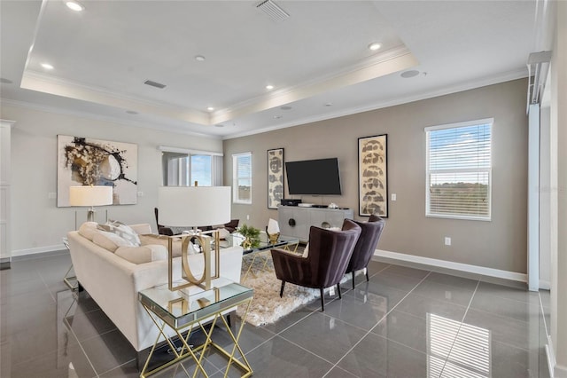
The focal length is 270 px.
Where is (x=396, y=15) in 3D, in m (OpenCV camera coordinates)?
(1.04, -1.60, 2.49)

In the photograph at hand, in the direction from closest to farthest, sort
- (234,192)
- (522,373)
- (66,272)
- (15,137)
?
(522,373)
(66,272)
(15,137)
(234,192)

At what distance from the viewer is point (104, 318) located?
8.71 ft

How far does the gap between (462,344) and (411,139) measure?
3233mm

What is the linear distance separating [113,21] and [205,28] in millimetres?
966

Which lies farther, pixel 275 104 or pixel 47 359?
pixel 275 104

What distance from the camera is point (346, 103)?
493 centimetres

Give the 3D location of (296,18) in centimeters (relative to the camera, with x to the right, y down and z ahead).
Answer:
(14, -181, 288)

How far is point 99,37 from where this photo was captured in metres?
3.21

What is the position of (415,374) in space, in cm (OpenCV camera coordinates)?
(91, 129, 188)

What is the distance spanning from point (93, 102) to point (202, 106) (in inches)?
78.5

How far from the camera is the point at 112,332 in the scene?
2404 millimetres

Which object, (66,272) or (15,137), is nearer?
(66,272)

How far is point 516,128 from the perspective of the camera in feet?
12.0

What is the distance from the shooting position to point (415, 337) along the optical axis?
2326 mm

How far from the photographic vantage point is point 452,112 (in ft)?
13.7

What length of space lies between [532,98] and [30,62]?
6.58 meters

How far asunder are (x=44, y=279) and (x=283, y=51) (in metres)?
4.47

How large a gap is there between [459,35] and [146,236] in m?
3.87

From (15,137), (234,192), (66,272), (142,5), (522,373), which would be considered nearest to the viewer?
(522,373)

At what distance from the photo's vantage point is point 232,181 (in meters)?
7.94

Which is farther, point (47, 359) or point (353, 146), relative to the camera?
point (353, 146)

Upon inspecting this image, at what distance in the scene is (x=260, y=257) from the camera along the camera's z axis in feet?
15.5
